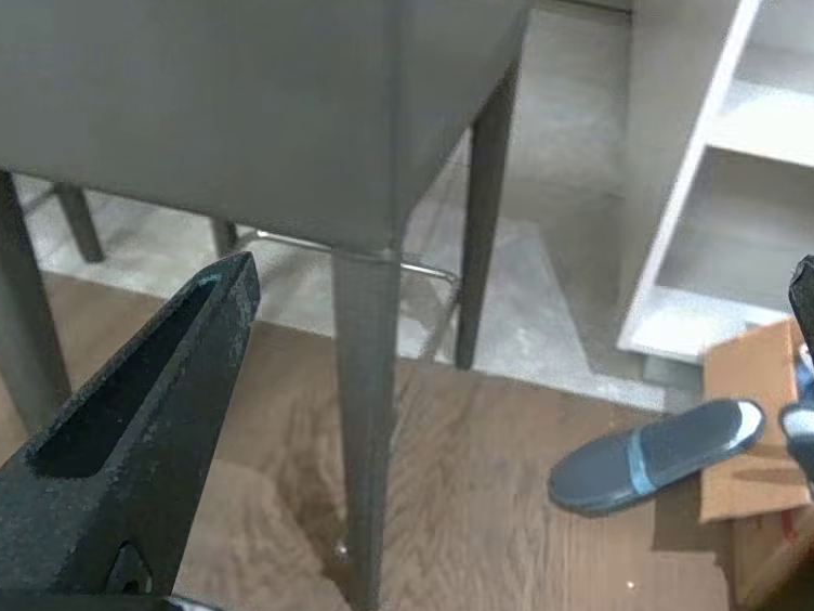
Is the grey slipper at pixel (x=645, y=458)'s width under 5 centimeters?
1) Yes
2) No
2
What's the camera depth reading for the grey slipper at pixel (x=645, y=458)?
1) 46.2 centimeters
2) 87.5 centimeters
2
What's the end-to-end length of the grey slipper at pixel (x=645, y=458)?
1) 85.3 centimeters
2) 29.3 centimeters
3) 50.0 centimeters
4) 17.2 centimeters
2
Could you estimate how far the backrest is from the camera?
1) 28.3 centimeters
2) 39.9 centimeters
2
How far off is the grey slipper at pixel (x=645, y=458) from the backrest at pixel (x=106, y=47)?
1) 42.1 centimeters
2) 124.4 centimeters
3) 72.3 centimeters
3
